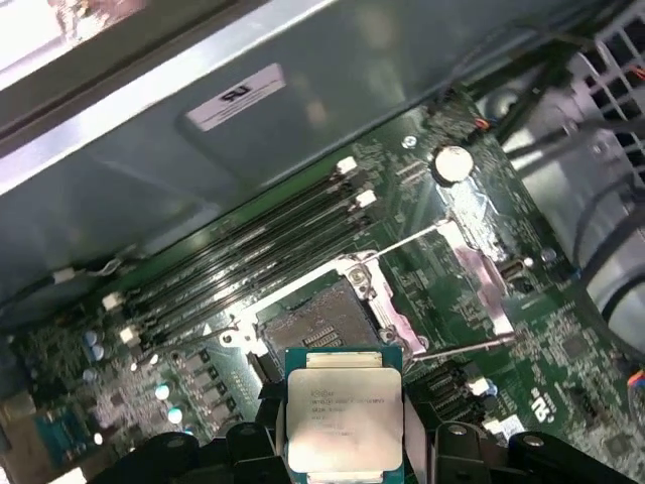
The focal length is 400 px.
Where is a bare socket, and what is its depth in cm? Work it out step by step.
Pixel: (319, 325)
Opposite edges: (278, 357), (363, 308)
Size in the image = sqrt((363 - 278)^2 + (357 - 308)^2) = 98 px
Real size: about 5.5 cm
Depth = focal length * real size / size in the image = 400 * 5.5 / 98 = 22.4 cm
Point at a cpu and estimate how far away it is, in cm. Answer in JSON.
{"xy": [347, 413], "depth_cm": 14.2}
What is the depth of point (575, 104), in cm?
24.3
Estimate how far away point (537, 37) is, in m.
0.226
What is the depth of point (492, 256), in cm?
22.6
